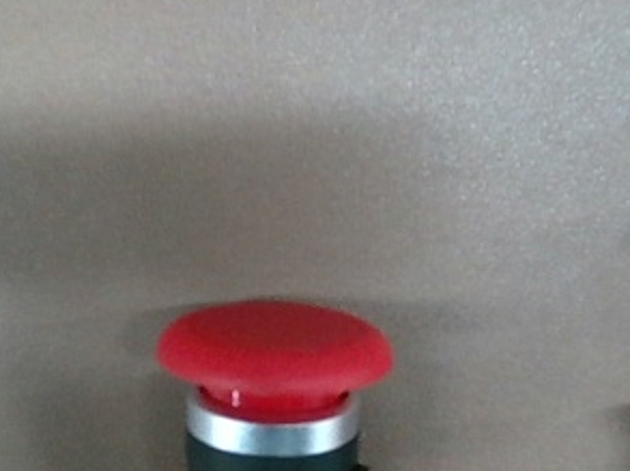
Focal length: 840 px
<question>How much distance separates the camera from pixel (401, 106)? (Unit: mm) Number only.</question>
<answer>151</answer>
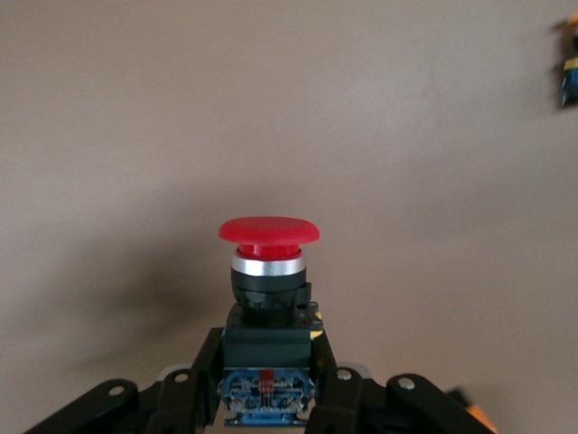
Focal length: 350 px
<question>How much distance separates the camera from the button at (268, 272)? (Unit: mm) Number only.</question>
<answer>123</answer>
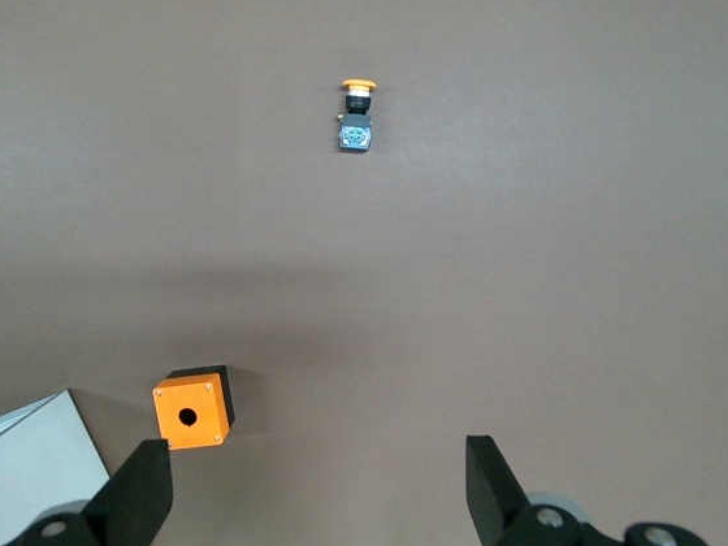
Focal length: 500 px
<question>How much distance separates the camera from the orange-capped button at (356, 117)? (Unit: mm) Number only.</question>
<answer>569</answer>
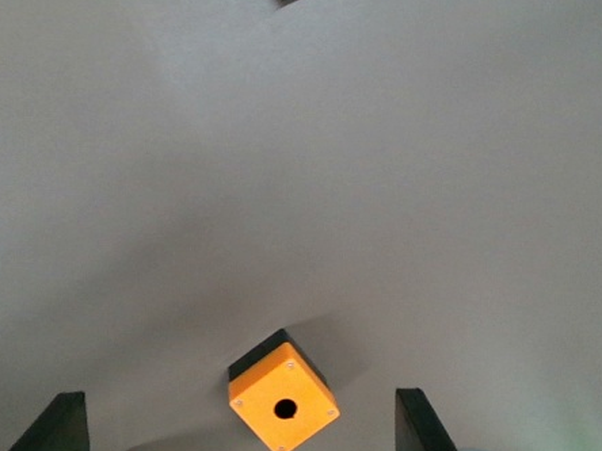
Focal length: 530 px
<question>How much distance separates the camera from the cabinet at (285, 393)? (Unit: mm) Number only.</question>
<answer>480</answer>
